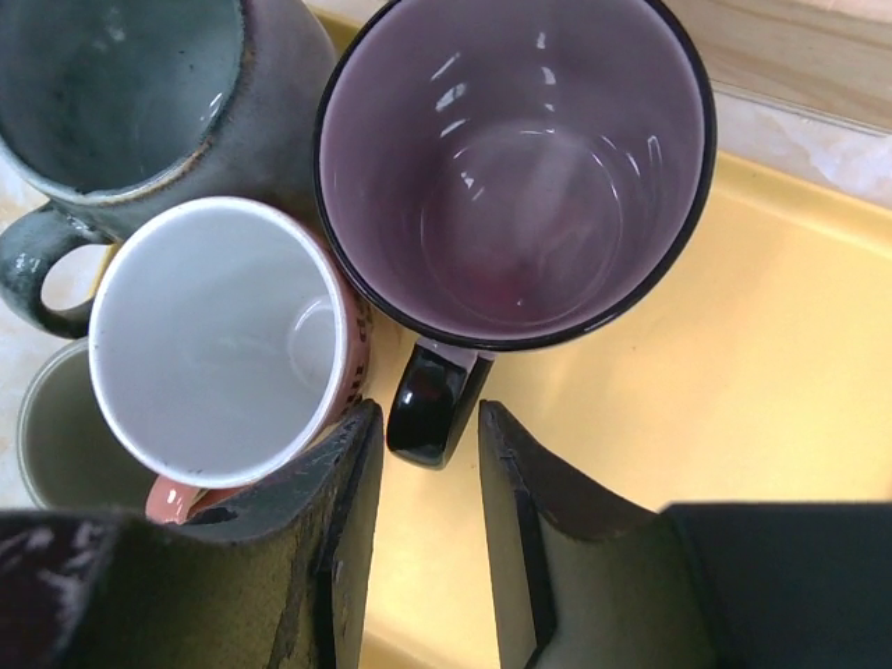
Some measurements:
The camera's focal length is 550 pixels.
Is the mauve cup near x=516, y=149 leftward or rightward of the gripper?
Confirmed: right.
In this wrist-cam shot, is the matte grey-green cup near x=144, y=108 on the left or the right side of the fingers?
For the matte grey-green cup near x=144, y=108, it's left.
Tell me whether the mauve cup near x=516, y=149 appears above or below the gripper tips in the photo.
The mauve cup near x=516, y=149 appears above the gripper tips in the photo.
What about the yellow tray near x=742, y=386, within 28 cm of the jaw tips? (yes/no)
Yes
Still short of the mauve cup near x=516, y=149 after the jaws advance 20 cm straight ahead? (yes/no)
No
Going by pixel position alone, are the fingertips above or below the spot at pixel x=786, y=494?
The fingertips appear above the spot at pixel x=786, y=494 in the picture.
